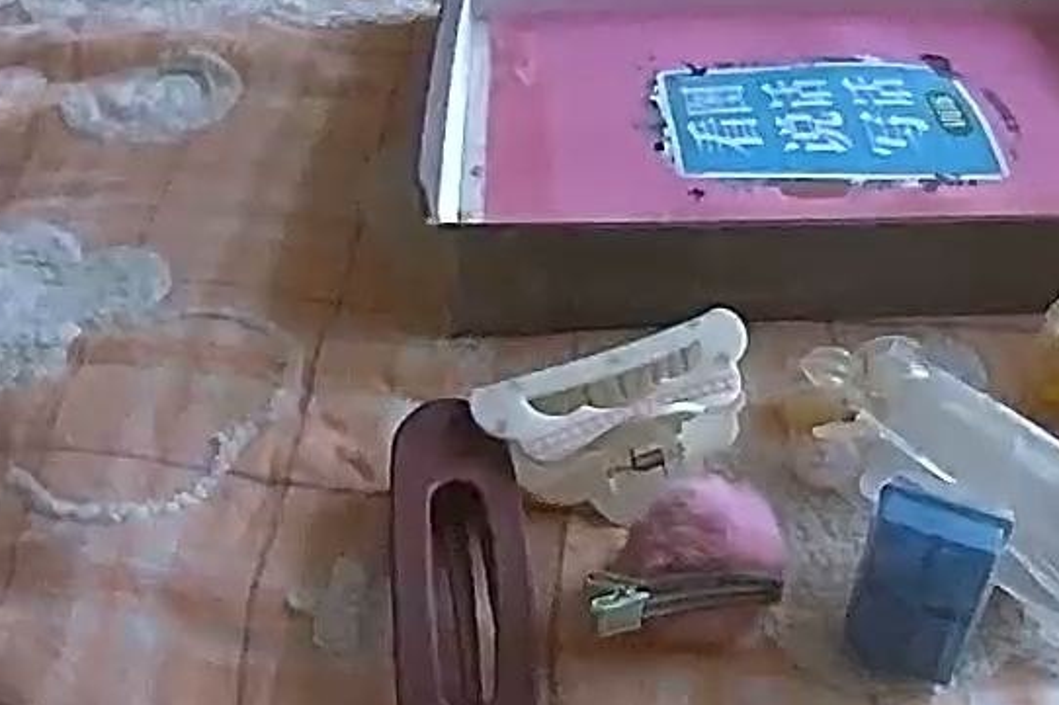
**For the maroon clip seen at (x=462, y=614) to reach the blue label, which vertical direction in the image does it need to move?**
up

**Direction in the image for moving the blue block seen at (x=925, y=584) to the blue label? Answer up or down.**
up

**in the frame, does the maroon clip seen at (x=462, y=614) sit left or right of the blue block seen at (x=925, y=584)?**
left

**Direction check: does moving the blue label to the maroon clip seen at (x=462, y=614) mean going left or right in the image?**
left

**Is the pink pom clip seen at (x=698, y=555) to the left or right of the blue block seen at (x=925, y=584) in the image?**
left

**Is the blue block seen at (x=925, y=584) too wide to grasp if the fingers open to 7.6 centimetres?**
nope

